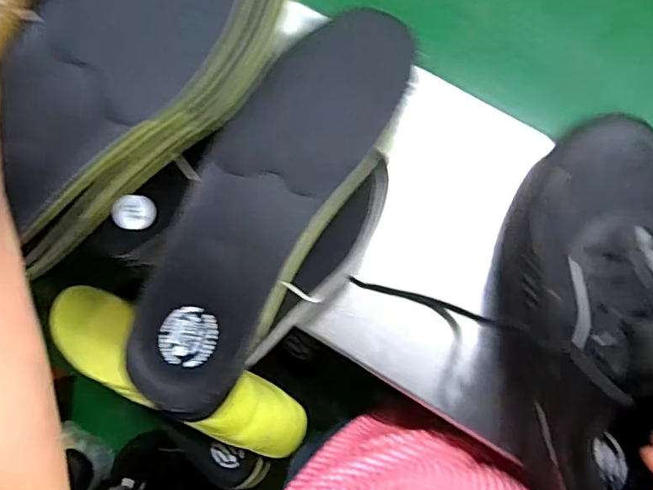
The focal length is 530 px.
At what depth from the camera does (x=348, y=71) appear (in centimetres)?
39.4

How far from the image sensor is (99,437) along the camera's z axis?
1.184 metres

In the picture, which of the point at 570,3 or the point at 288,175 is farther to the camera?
the point at 570,3

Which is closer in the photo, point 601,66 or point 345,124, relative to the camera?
point 345,124

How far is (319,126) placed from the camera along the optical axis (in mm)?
380

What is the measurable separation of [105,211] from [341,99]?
0.606 feet

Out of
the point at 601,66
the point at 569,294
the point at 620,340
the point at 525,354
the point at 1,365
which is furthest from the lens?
the point at 601,66

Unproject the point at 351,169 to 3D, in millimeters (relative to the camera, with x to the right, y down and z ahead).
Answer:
(16, -50, 367)

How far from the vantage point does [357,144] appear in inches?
14.58

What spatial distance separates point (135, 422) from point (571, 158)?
1.172 m

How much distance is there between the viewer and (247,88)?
1.256ft

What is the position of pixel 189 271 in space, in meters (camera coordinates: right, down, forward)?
(-0.095, 0.019, 0.361)

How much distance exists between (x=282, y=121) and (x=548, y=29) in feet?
0.900

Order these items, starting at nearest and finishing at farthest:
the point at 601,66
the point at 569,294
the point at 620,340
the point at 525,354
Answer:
the point at 620,340
the point at 569,294
the point at 525,354
the point at 601,66

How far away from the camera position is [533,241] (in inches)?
15.04

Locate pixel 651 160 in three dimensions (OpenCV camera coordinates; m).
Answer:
(0.217, -0.055, 0.371)

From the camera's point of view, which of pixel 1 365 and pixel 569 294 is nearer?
pixel 1 365

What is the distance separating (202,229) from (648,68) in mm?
392

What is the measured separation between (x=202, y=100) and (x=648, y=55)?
37.3cm

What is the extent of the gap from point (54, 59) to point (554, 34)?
16.12 inches

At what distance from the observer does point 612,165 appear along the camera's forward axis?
1.232ft

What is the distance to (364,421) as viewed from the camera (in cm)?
50.6

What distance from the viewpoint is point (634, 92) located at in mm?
467
